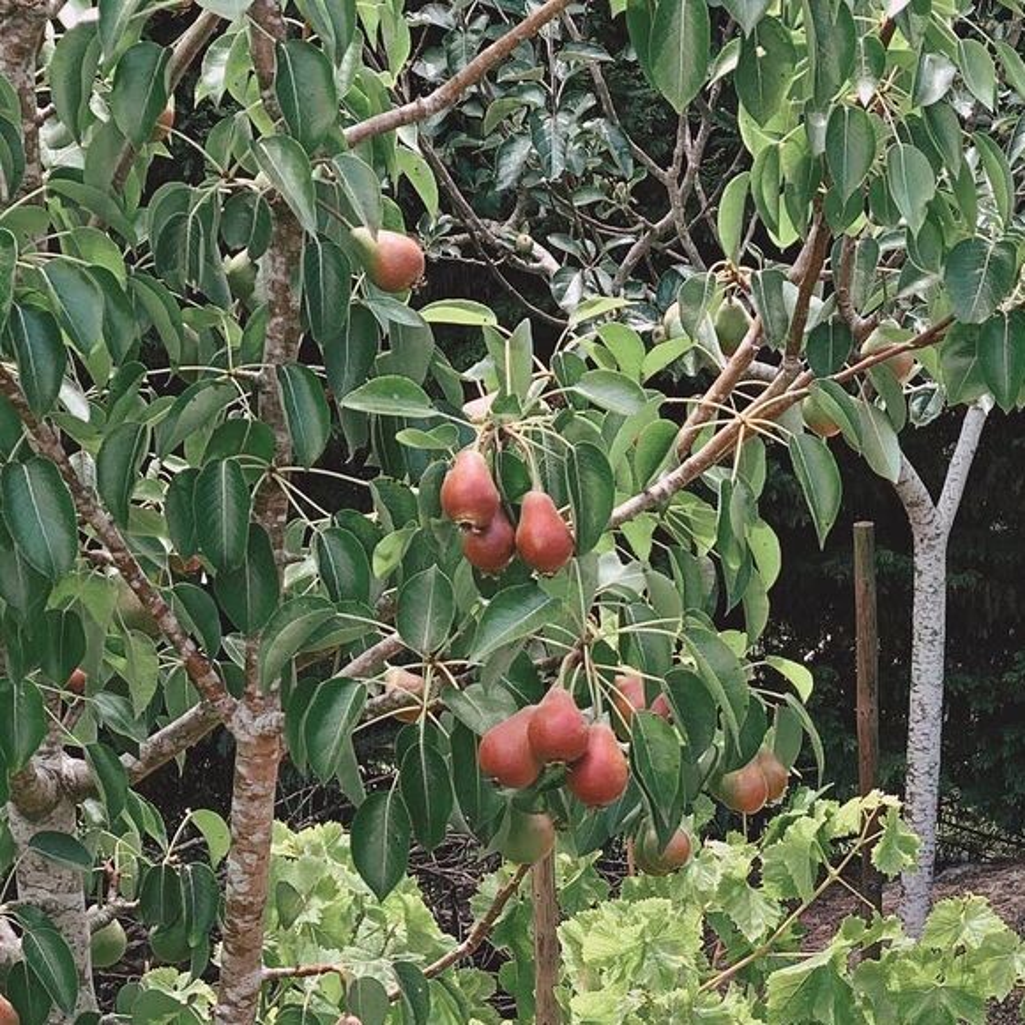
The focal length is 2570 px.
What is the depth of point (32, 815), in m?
3.238
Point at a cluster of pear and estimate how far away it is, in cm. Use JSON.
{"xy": [497, 525], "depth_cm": 272.6}
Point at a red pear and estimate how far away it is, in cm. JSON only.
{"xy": [599, 769], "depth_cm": 273.1}
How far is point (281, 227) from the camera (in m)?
2.919
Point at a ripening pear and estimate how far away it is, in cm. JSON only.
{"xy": [543, 534], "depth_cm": 268.4}
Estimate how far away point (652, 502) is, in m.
2.909
